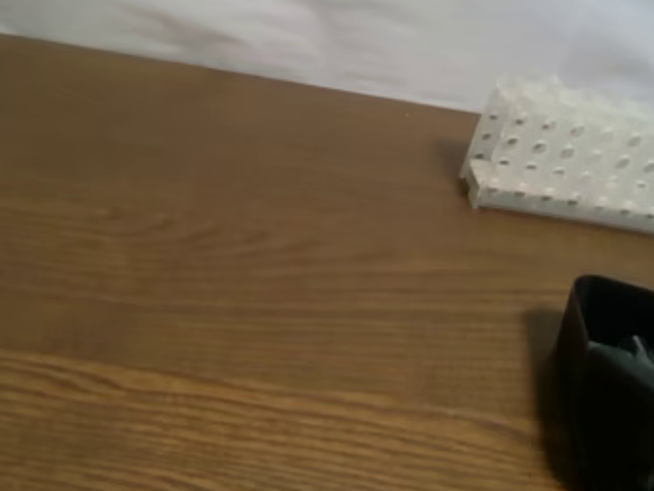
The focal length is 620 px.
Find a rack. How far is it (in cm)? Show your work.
Location: (594, 156)
Endpoints: (588, 220), (608, 98)
Size in pixels = √((608 − 588)² + (220 − 98)²) = 124 px
Physical size ≈ 9.7 cm
Distance = focal length × physical size / size in pixels = 620 × 9.7 / 124 = 48.5 cm
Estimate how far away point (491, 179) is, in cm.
47.5
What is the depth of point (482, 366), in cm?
34.1
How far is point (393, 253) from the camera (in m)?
0.417
